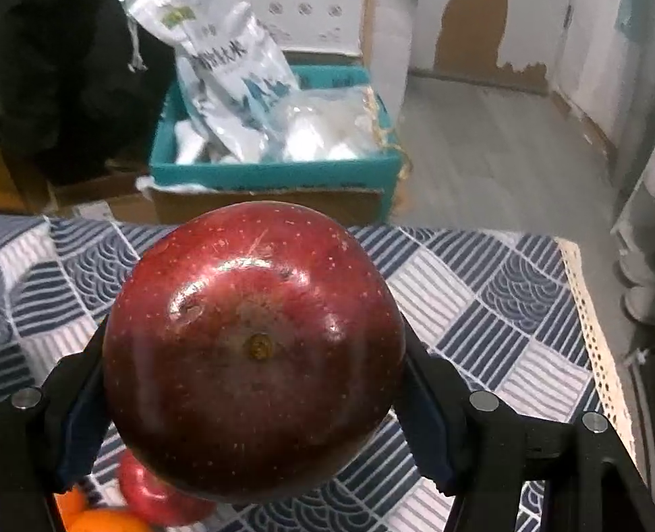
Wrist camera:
Find the distance between point (271, 524) and the camera. Report lengths in cm. No need to be exact. Just the number.
26
Could you estimate how far point (435, 197) is from the camera (cm)? No need to be exact. Just the number.
109
how far is point (148, 218) from the dark red apple near (255, 355) in real life
Report lengths in cm. No need to be exact. Just the number.
75
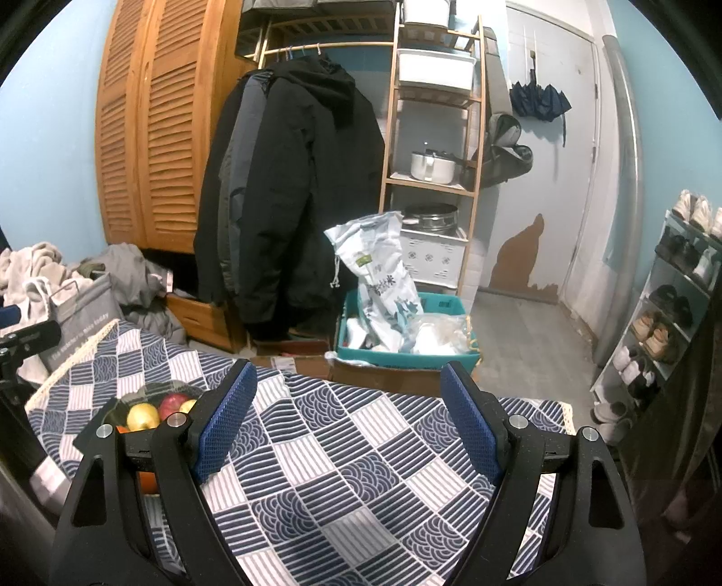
Find the distance between point (398, 375) and the camera. Report lengths in cm. No need to be exact. Just the number.
65
Could you estimate how far the patterned cloth near (361, 473) is from the camera (cm)? No need to be exact. Just the number.
36
how far is point (296, 134) from point (398, 375) in real life
Report lengths in cm. No need to be exact. Just the number.
65
